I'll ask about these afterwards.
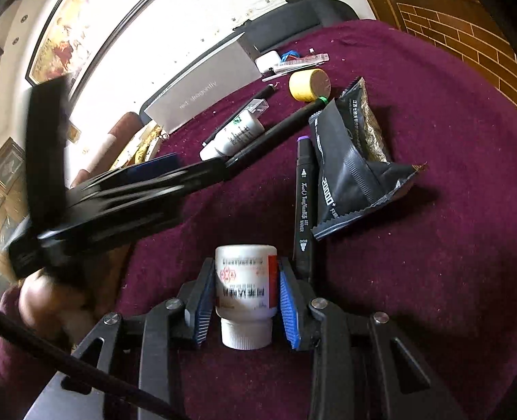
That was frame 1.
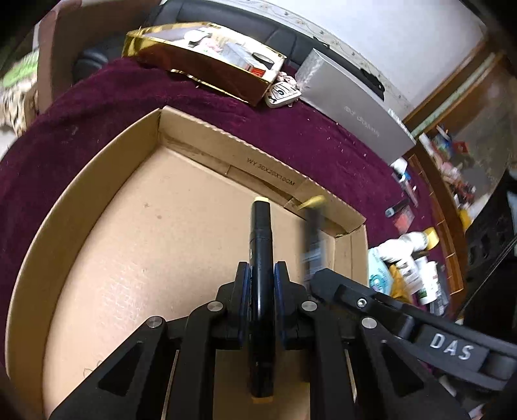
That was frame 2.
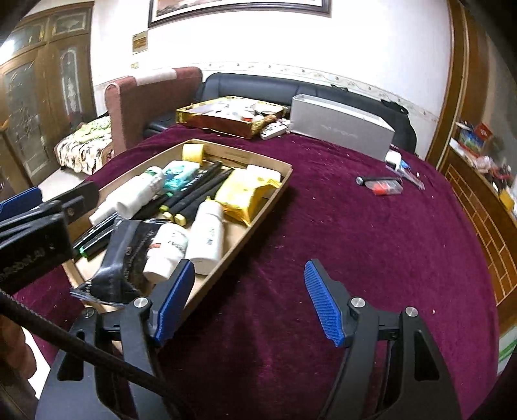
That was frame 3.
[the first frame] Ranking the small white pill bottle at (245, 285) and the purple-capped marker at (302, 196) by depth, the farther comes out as the purple-capped marker.
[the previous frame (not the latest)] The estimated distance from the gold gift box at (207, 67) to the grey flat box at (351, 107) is 26.9 centimetres.
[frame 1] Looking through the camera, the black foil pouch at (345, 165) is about 10.4 centimetres away.
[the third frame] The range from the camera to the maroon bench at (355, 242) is 23.4 centimetres.
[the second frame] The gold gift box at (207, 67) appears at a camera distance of 18.7 centimetres.
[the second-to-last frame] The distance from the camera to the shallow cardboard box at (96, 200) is 9.2 centimetres.
